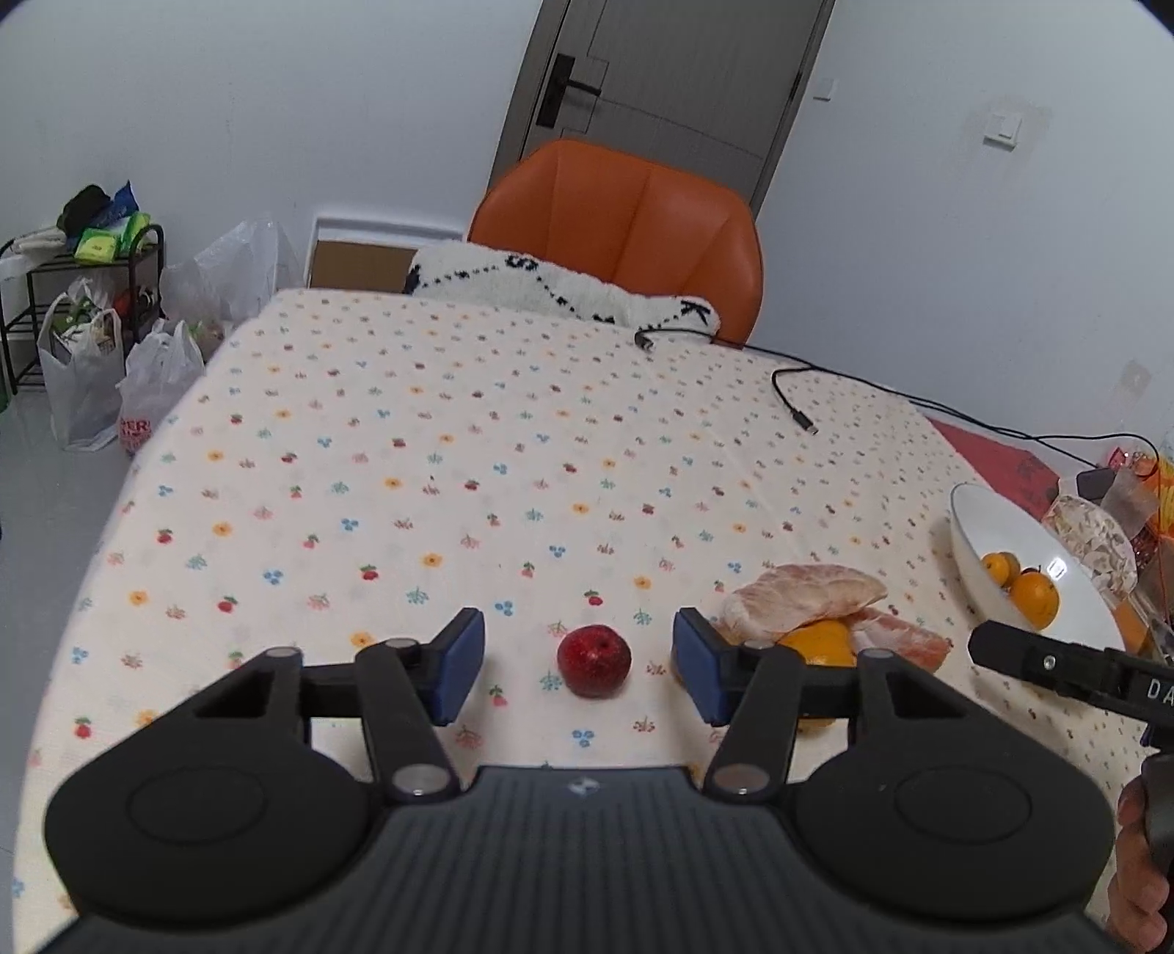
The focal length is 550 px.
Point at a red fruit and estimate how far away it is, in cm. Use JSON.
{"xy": [593, 654], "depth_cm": 17.5}
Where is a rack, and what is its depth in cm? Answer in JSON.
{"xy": [136, 319], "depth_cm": 111.0}
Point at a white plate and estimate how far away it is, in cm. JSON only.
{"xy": [988, 525], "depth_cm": 35.3}
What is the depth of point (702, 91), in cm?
131.5
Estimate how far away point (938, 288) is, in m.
0.99
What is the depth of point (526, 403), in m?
0.33
